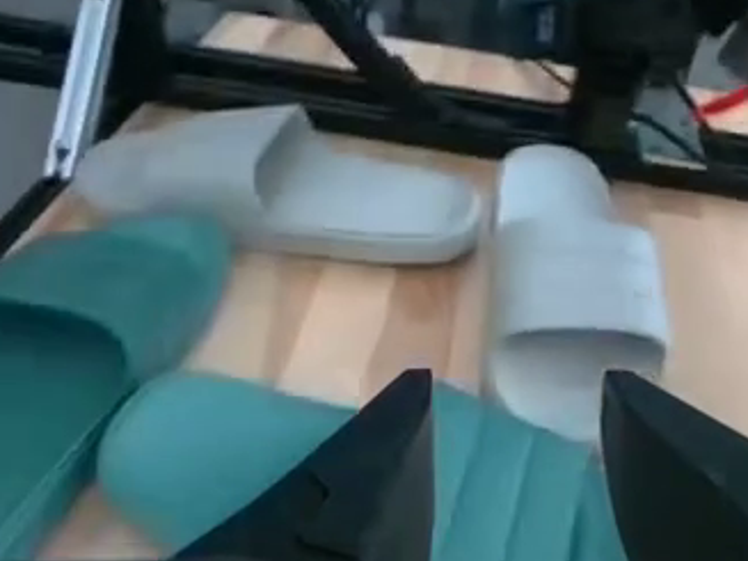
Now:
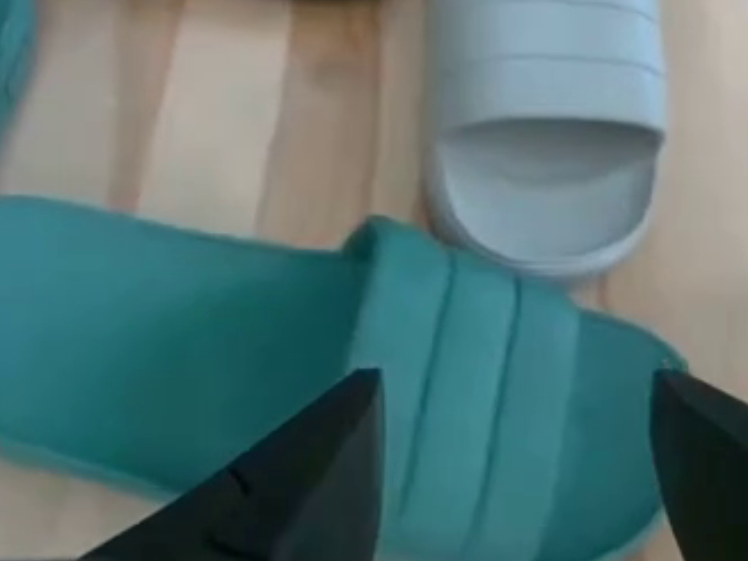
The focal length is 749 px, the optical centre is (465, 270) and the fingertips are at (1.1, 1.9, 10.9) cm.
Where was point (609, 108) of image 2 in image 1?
[616, 322]
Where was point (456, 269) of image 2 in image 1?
[490, 414]
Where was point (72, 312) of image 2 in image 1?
[226, 443]
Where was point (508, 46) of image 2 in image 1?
[539, 281]
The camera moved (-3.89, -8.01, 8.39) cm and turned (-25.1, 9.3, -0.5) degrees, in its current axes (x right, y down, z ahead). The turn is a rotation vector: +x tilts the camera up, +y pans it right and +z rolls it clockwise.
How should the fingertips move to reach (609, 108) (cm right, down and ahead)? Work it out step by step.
Same point in image 1: (616, 322)
Lens distortion: small
With the camera's turn undone = (616, 322) rotated by (25.1, -9.3, 0.5) degrees = (497, -17)
Parallax in y = -17 - 108 = -125 px
Pixels from centre = -17 - 270 = -287 px
Depth = (focal length * move down - pixels from centre * move ahead) / parallax = (749 * (-8.01) - (-287) * 8.39) / (-125) = (-5999.49 - (-2407.93)) / (-125) = -3591.56 / (-125) = 28.7 cm
Right of the camera = (x - centre x) * depth / focal length = (609 - 465) * 28.7 / 749 = 5.5 cm
Down from the camera = (y - centre y) * depth / focal length = (108 - 270) * 28.7 / 749 = -6.2 cm
Offset = (right, down, depth) - fingertips = (5.5, -6.2, 28.7) - (1.1, 1.9, 10.9) = (4.4, -8.1, 17.8) cm
Between the fingers? no
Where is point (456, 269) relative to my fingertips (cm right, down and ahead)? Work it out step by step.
Same point in image 1: (490, 414)
Lens distortion: small
With the camera's turn undone = (490, 414) rotated by (25.1, -9.3, 0.5) degrees = (366, 79)
Parallax in y = 79 - 269 = -190 px
Pixels from centre = 79 - 270 = -191 px
Depth = (focal length * move down - pixels from centre * move ahead) / parallax = (749 * (-8.01) - (-191) * 8.39) / (-190) = (-5999.49 - (-1602.49)) / (-190) = -4397 / (-190) = 23.1 cm
Right of the camera = (x - centre x) * depth / focal length = (456 - 465) * 23.1 / 749 = -0.3 cm
Down from the camera = (y - centre y) * depth / focal length = (269 - 270) * 23.1 / 749 = 0.0 cm
Offset = (right, down, depth) - fingertips = (-0.3, 0.0, 23.1) - (1.1, 1.9, 10.9) = (-1.4, -1.9, 12.2) cm
Between the fingers? no
